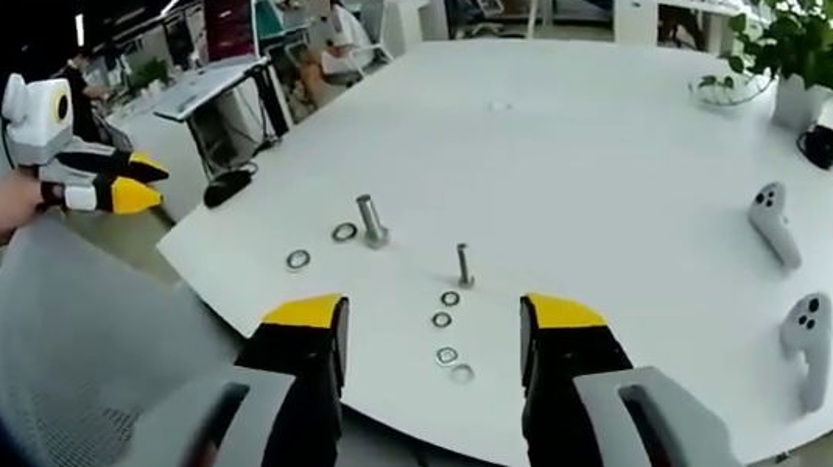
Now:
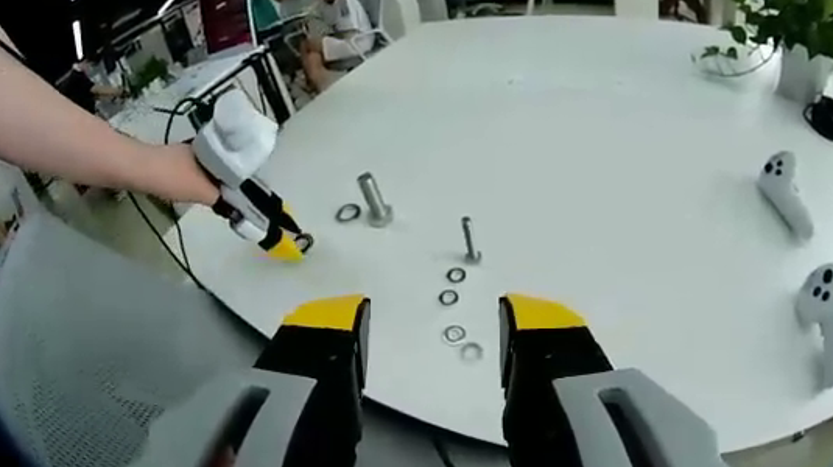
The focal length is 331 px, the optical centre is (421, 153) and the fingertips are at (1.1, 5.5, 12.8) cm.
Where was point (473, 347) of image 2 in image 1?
[464, 369]
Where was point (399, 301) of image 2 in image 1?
[392, 320]
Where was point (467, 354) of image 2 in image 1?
[459, 375]
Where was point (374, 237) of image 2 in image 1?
[370, 257]
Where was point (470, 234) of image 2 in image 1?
[465, 259]
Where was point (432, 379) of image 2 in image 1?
[422, 396]
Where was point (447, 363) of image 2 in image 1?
[438, 383]
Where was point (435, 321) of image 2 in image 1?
[427, 342]
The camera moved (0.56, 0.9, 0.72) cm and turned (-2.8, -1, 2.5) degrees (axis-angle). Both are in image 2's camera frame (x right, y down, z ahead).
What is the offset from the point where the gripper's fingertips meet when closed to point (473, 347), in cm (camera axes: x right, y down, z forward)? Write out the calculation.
Same point in image 1: (464, 369)
Lens distortion: too large to triangulate
Estimated depth ≈ 24.3 cm
Right of the camera ≈ 4.3 cm
Down from the camera ≈ 16.5 cm
Offset = (right, down, depth) − fingertips = (4.3, 16.5, 24.3) − (1.1, 5.5, 12.8) = (3.2, 11.0, 11.5) cm
Is that point where the fingertips would close? no
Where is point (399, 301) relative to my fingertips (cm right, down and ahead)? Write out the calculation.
Same point in image 1: (392, 320)
Lens distortion: small
With the camera's turn undone = (392, 320) rotated by (2.8, 1, -2.5) degrees = (405, 301)
Parallax in x = 405 − 399 = 6 px, too small to triangulate
Estimated depth ≈ 29.9 cm
Right of the camera ≈ -2.2 cm
Down from the camera ≈ 14.4 cm
Offset = (right, down, depth) − fingertips = (-2.2, 14.4, 29.9) − (1.1, 5.5, 12.8) = (-3.3, 8.9, 17.1) cm
Is that point where the fingertips would close? no
